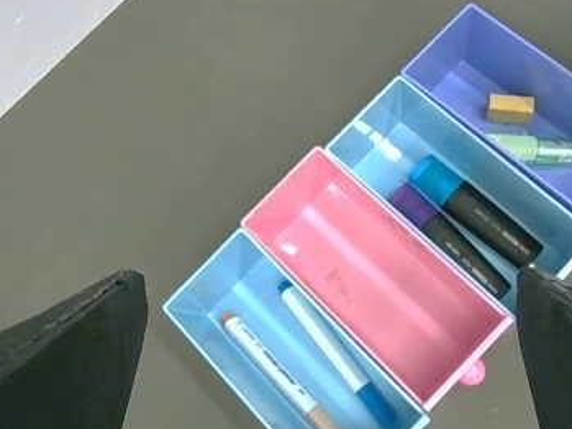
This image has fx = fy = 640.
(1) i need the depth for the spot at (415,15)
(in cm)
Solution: 52.0
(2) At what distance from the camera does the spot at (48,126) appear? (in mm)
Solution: 560
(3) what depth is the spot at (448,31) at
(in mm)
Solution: 438
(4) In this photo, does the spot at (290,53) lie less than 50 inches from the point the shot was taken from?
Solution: Yes
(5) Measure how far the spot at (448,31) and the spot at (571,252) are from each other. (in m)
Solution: 0.172
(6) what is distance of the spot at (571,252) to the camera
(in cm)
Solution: 40.8
